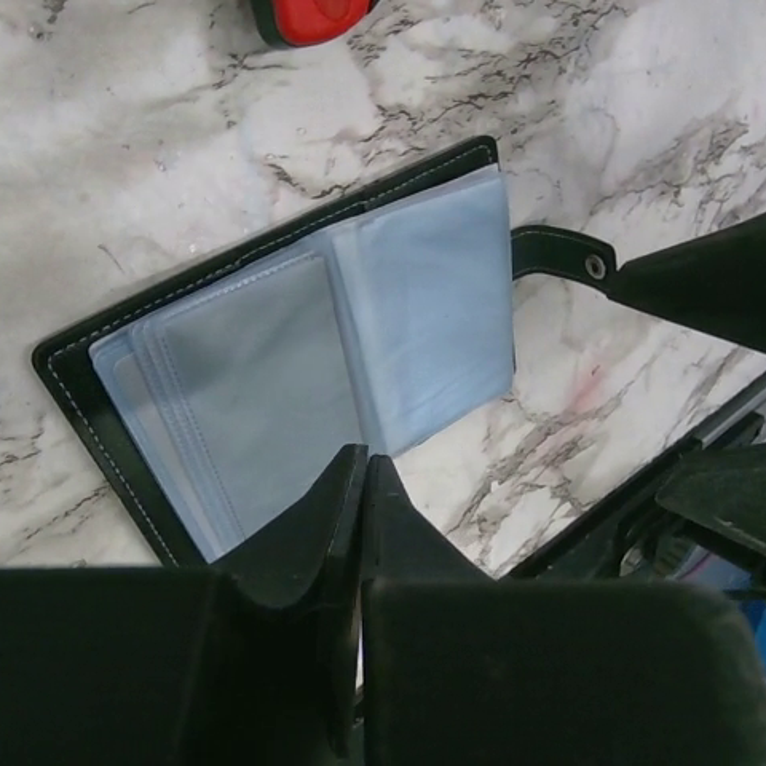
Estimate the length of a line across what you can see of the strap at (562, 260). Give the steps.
Physical span ≈ 1.8 cm
Edges: (560, 277), (567, 231)
Span in the image = √((567 − 560)² + (277 − 231)²) = 47 px
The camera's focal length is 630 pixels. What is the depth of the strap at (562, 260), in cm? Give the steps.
Depth = focal length × physical span / span in the image = 630 × 1.8 / 47 = 24.1 cm
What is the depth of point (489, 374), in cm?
24.6
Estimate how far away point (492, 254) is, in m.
0.216
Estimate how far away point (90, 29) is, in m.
0.134
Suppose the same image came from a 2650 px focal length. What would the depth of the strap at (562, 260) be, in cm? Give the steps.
Depth = focal length × physical span / span in the image = 2650 × 1.8 / 47 = 101.5 cm
